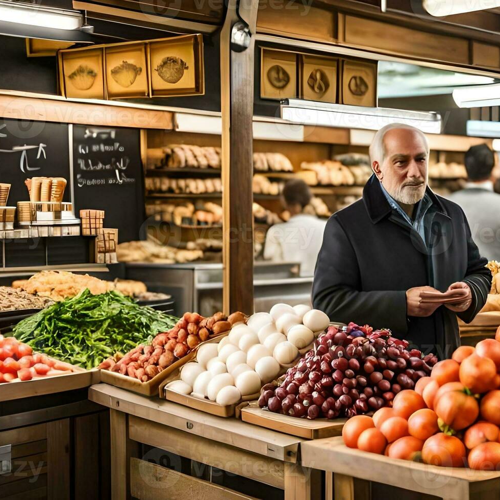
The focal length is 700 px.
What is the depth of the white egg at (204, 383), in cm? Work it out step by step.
Opposite edges: (208, 370), (197, 397)
Real span ~ 9.6 cm
Span in pixels = sqrt((208 - 197)**2 + (397 - 370)**2) = 29 px
Distance = focal length * real span / span in pixels = 700 * 9.6 / 29 = 231.7 cm
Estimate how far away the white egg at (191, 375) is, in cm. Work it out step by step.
Opposite edges: (198, 362), (182, 380)
Real span ~ 8.4 cm
Span in pixels = sqrt((198 - 182)**2 + (380 - 362)**2) = 24 px
Distance = focal length * real span / span in pixels = 700 * 8.4 / 24 = 245.0 cm
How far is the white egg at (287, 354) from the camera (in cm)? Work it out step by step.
Opposite edges: (272, 353), (298, 353)
Real span ~ 8.6 cm
Span in pixels = 298 - 272 = 26 px
Distance = focal length * real span / span in pixels = 700 * 8.6 / 26 = 231.5 cm
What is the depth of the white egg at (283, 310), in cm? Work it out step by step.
Opposite edges: (270, 314), (292, 306)
Real span ~ 8.5 cm
Span in pixels = sqrt((292 - 270)**2 + (314 - 306)**2) = 23 px
Distance = focal length * real span / span in pixels = 700 * 8.5 / 23 = 258.7 cm
